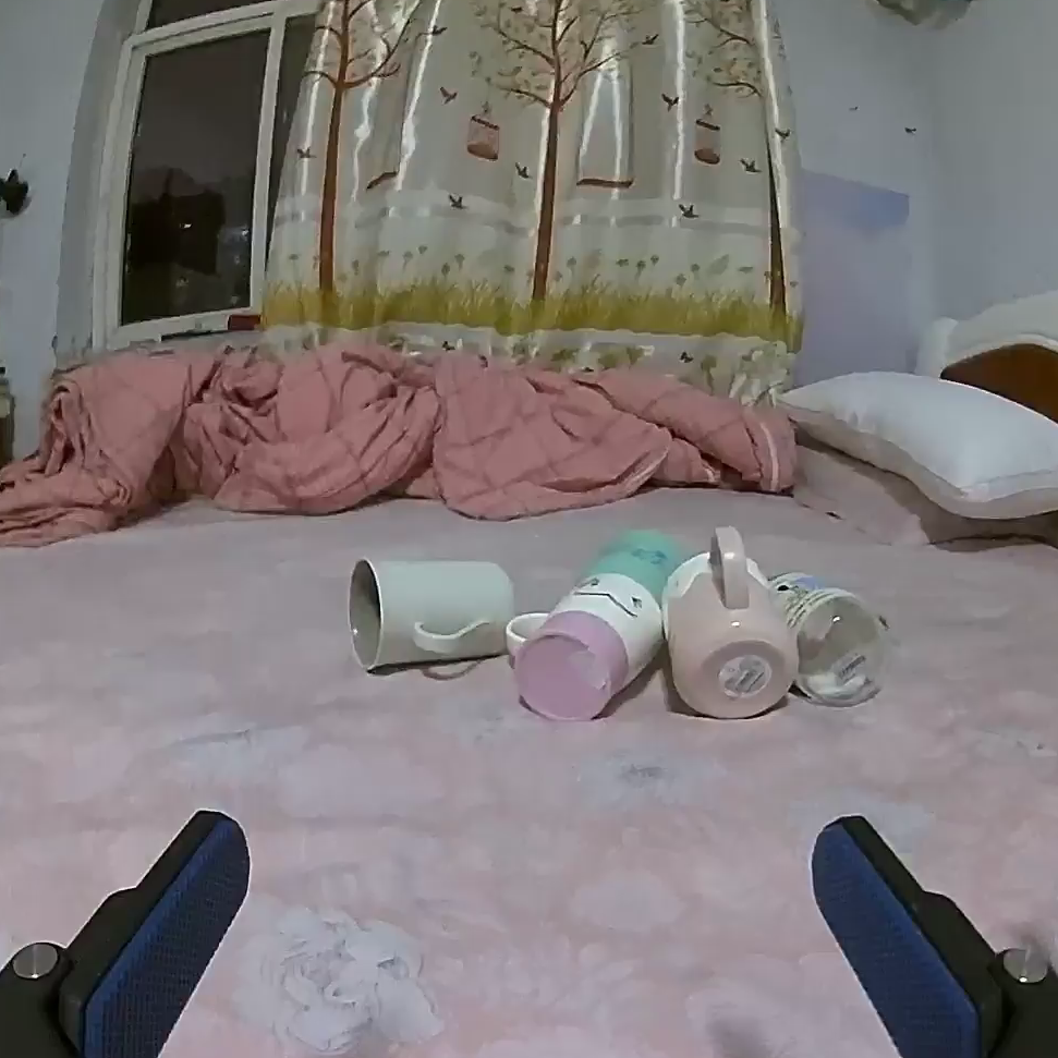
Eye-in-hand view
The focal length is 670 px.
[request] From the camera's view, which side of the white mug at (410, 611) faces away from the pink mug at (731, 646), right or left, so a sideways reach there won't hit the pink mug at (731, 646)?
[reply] left
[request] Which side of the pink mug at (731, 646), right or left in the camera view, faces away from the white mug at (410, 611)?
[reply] right
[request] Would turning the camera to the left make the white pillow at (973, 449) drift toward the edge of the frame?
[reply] yes
